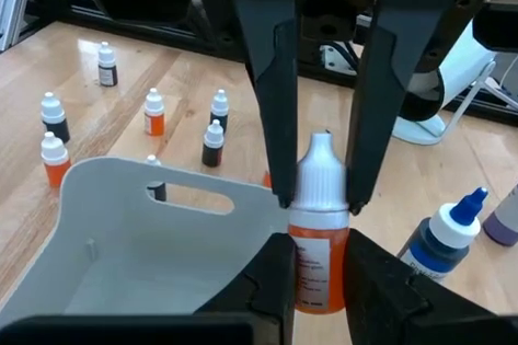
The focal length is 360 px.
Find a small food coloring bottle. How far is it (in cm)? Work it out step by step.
Position in the image: (437, 246)
Edge pixels: (433, 217), (468, 244)
Size in the image = sqrt((468 - 433)^2 + (244 - 217)^2) = 44 px
Real size ≈ 2.6 cm
Depth = focal length * real size / size in the image = 360 * 2.6 / 44 = 21.3 cm
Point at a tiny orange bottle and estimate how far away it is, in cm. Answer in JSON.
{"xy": [55, 153], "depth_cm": 27.3}
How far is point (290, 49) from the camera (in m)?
0.10
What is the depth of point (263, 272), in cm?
7.4
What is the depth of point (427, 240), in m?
0.23
